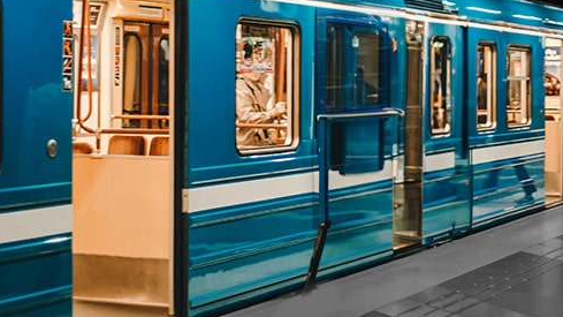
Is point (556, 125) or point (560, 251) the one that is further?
point (556, 125)

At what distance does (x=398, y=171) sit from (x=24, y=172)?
14.3 ft

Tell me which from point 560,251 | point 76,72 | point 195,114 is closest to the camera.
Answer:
point 195,114

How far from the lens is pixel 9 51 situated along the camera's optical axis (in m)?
5.14

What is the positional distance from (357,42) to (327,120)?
82 cm

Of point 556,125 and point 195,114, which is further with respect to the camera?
point 556,125

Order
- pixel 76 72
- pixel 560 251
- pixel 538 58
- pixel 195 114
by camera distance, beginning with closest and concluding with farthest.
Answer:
1. pixel 195 114
2. pixel 76 72
3. pixel 560 251
4. pixel 538 58

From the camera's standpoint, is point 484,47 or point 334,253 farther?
point 484,47

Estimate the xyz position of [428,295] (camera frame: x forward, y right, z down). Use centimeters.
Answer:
(754, 115, 107)

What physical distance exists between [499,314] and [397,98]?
248 centimetres

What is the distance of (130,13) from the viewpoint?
7.80 m

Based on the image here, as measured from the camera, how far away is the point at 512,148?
11.2 meters

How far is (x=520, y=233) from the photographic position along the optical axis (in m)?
10.6

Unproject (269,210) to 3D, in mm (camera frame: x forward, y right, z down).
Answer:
(7080, -82, 376)

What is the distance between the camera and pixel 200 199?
6.41m

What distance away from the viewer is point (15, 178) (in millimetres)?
5183

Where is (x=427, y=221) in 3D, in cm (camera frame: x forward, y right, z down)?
(943, 143, 62)

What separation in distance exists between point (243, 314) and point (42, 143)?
2167 mm

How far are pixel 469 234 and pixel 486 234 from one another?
22 centimetres

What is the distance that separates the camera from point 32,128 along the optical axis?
17.4 ft

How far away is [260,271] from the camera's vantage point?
703cm

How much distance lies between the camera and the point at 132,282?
6.98 meters

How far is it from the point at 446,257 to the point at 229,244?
312 centimetres
